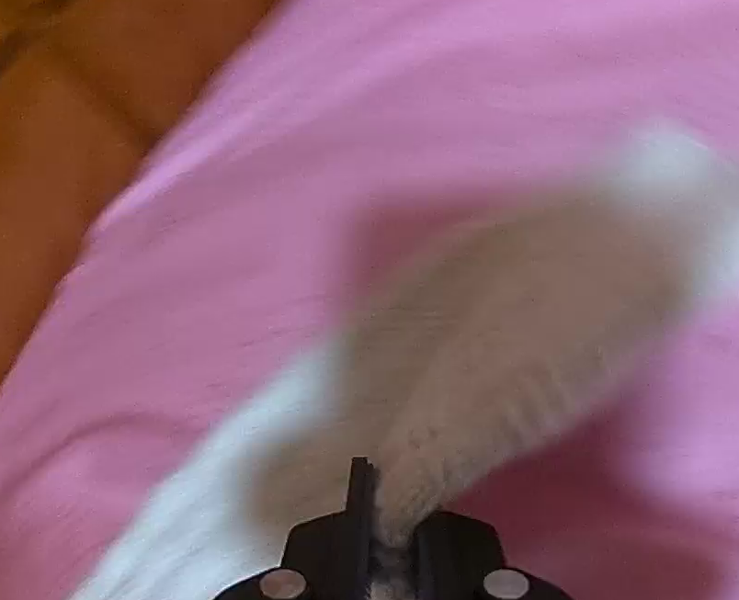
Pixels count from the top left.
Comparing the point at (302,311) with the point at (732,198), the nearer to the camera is the point at (732,198).
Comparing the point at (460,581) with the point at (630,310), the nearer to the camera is the point at (460,581).
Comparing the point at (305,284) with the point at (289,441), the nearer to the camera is the point at (289,441).
